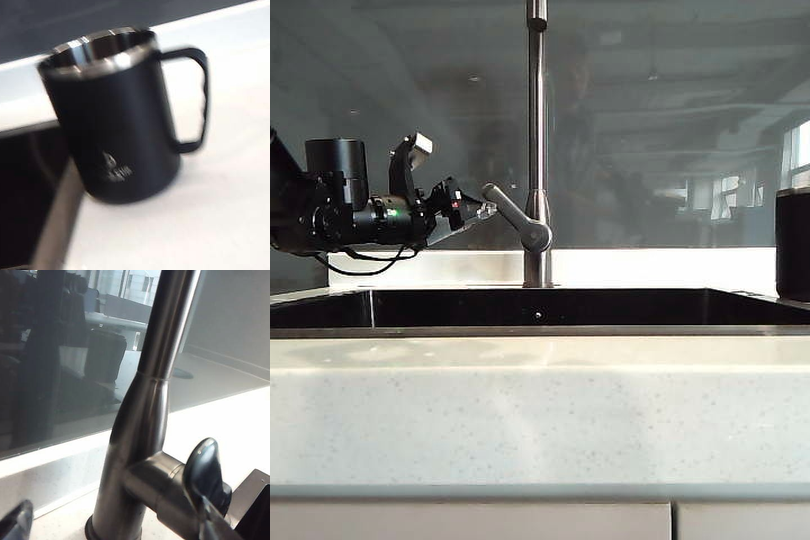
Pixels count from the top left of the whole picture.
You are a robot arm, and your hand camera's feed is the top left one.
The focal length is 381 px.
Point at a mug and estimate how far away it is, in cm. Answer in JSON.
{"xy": [113, 117], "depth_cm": 24.7}
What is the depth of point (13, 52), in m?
0.558
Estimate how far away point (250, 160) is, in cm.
30.3
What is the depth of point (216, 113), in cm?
38.7
